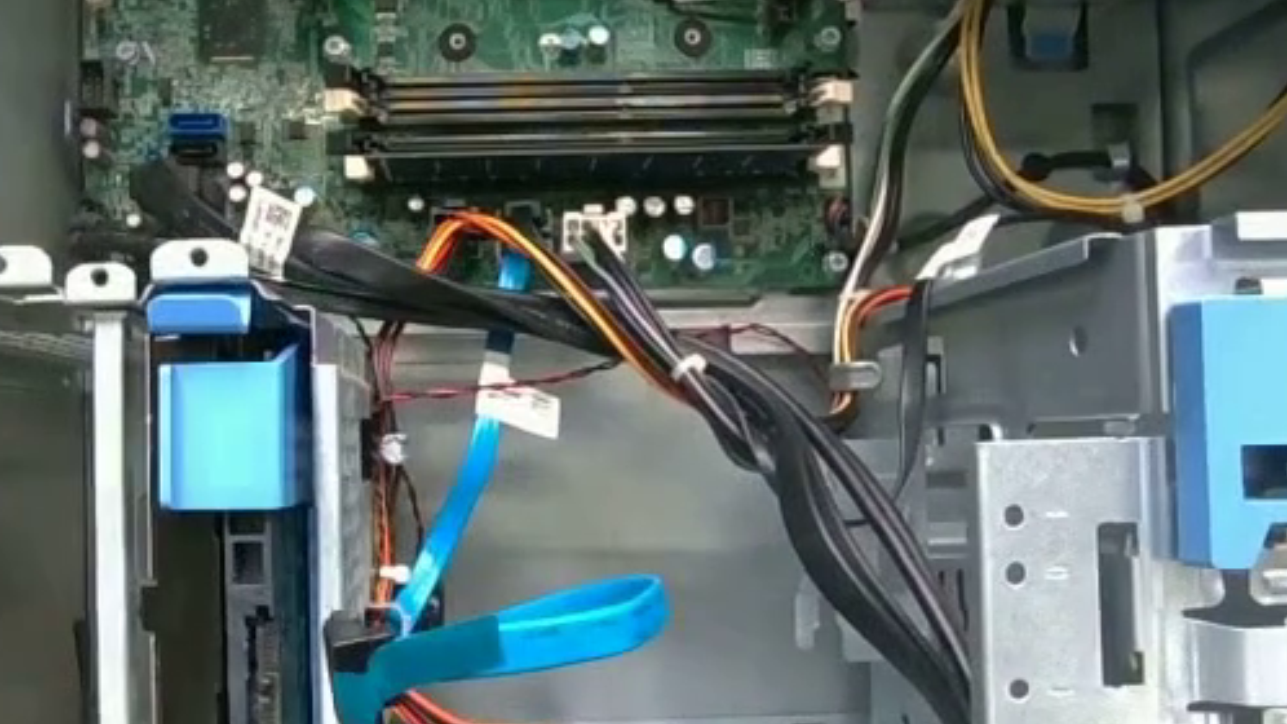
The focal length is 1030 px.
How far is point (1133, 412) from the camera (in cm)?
18.6
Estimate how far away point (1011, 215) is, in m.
0.33
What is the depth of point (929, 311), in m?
0.26
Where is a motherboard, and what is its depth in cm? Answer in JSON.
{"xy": [376, 3], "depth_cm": 32.3}
